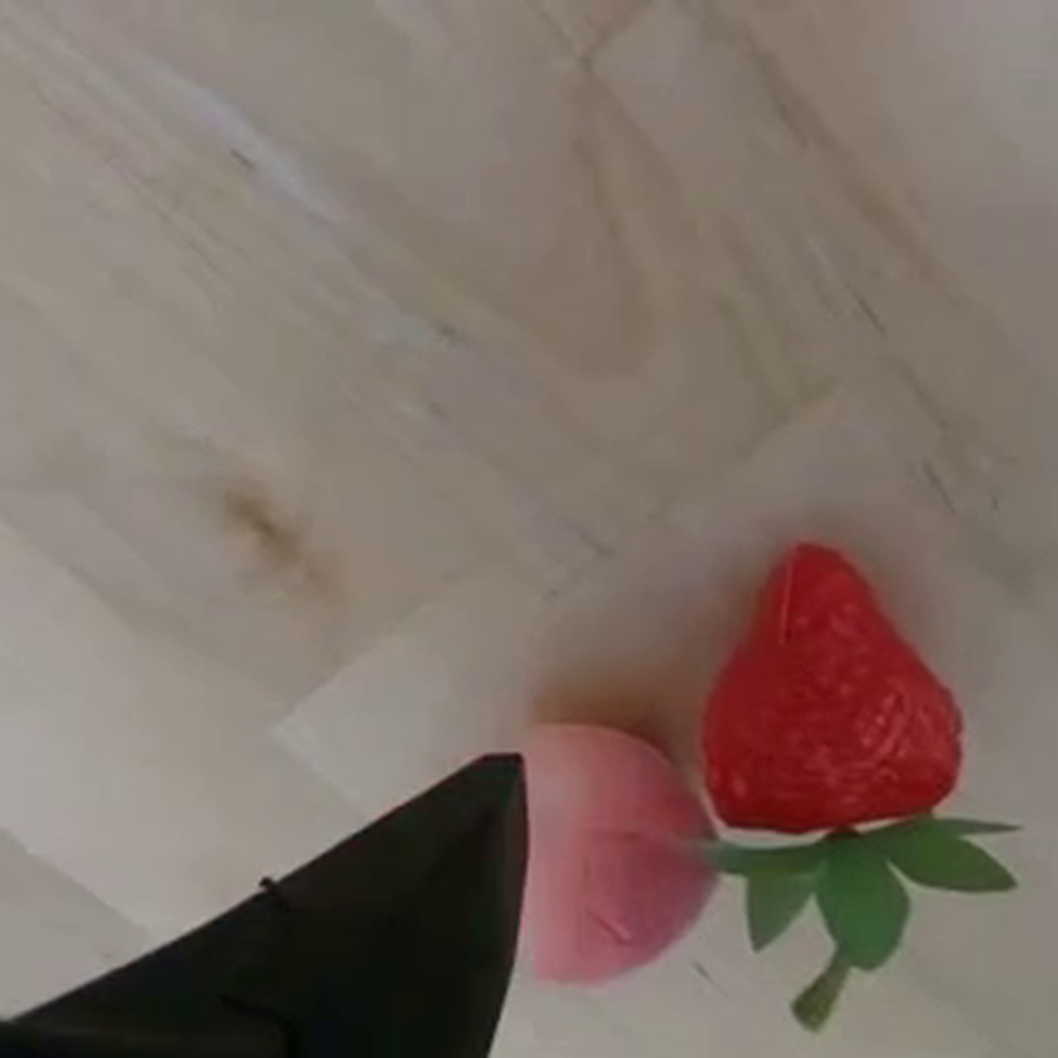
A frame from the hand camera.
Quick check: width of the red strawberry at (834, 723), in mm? 29
